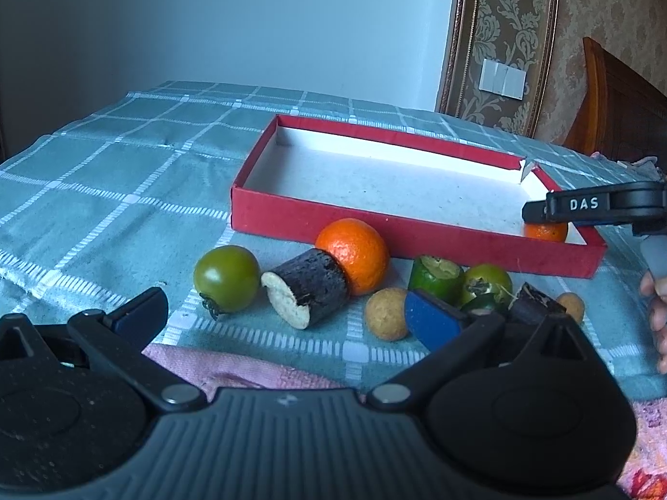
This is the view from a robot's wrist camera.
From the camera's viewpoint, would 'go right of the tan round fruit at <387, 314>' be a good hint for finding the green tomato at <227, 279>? No.
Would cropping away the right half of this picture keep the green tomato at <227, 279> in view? Yes.
